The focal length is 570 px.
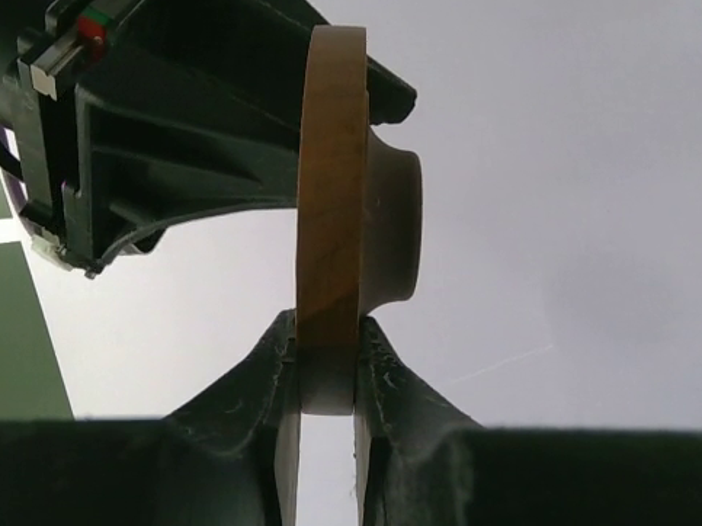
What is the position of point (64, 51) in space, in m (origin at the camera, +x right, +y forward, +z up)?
(-0.072, 0.140, 0.053)

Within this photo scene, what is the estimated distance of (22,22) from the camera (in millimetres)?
158

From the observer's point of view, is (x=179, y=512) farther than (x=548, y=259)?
No

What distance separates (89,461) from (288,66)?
16.2 cm

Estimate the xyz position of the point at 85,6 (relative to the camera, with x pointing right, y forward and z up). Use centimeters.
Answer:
(-6.9, 14.4, 6.7)

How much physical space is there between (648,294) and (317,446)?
0.42 metres

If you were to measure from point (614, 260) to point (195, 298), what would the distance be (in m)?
0.49

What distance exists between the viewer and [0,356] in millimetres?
1519

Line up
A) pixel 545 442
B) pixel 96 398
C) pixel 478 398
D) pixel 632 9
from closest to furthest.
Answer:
pixel 545 442
pixel 632 9
pixel 478 398
pixel 96 398

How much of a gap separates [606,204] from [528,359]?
0.644ft

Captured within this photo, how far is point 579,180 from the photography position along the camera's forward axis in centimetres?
62.5

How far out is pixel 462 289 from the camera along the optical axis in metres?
0.67

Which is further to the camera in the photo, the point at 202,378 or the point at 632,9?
the point at 202,378

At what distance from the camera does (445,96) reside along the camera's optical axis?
2.106ft

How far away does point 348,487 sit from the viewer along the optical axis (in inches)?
27.99

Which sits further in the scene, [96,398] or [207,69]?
[96,398]

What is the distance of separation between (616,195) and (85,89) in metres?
0.60

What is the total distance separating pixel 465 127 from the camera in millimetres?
642

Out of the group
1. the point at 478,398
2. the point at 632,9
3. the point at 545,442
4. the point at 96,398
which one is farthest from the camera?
the point at 96,398

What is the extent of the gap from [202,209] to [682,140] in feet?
1.93

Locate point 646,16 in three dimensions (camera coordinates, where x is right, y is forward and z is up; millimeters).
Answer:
(306, 587, 255)

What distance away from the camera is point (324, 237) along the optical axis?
108 millimetres

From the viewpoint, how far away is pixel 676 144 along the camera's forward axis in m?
0.60
